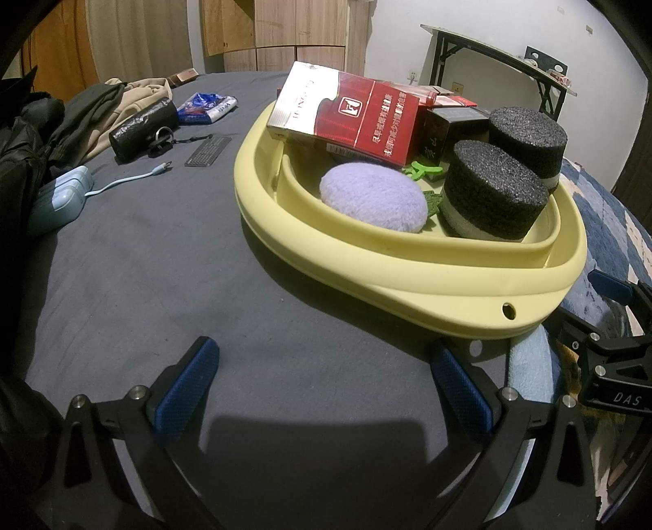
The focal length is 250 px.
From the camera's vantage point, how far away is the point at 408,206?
4.81 inches

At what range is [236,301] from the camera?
0.391 feet

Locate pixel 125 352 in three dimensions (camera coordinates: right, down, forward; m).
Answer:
(-0.105, 0.044, 0.097)

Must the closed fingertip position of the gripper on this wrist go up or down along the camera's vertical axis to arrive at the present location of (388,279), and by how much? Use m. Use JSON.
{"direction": "up", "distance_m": 0.031}

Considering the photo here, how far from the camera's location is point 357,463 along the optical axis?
3.07 inches

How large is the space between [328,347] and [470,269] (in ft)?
0.229

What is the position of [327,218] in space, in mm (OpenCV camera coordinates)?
(2, -24, 115)

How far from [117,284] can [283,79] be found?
1.270 feet

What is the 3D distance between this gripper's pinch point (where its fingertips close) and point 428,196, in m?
0.103

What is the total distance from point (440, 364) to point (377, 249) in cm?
5.9

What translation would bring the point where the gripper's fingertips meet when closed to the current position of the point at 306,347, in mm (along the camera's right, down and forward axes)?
(-7, 0, -23)

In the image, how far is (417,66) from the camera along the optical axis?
1358 mm

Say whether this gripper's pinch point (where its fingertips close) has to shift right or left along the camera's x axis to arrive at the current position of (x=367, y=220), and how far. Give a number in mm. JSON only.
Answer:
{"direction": "right", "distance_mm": 22}

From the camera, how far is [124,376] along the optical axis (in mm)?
90

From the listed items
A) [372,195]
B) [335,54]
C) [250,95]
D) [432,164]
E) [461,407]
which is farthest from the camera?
[335,54]

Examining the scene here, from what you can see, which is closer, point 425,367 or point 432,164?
point 425,367

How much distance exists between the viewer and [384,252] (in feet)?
0.368

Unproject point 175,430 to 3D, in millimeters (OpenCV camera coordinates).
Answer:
(-51, 56, 63)

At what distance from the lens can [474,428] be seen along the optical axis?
0.062 metres

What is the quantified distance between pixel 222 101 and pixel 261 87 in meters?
0.097

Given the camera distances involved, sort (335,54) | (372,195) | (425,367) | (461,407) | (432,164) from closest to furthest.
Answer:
(461,407) → (425,367) → (372,195) → (432,164) → (335,54)

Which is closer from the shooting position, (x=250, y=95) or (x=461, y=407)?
(x=461, y=407)

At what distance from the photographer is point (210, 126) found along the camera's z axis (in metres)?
0.231

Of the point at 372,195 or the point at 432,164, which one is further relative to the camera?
the point at 432,164

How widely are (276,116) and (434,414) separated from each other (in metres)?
0.179

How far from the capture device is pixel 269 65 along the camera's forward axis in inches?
54.63
